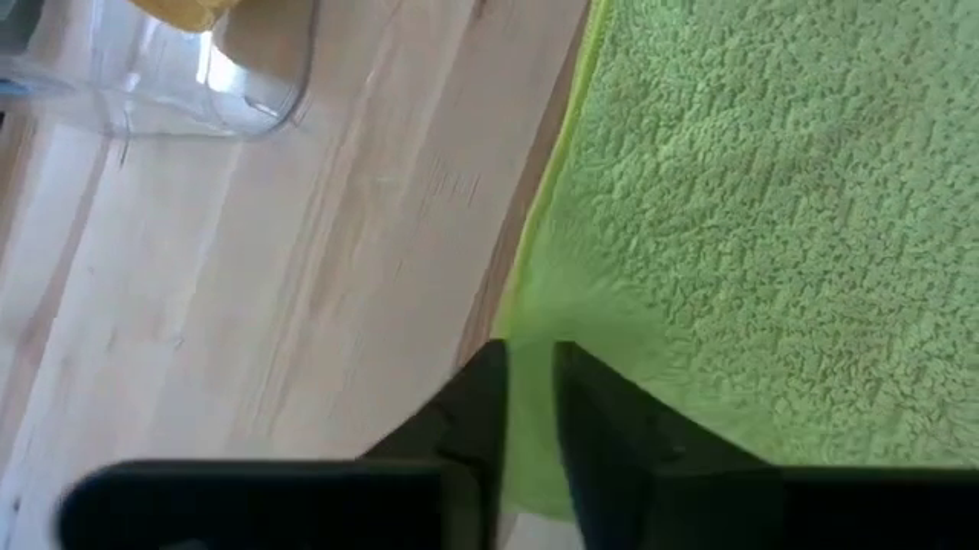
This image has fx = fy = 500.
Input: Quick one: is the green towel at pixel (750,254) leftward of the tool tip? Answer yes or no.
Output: No.
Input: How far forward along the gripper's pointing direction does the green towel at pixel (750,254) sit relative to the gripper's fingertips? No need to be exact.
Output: 3cm.
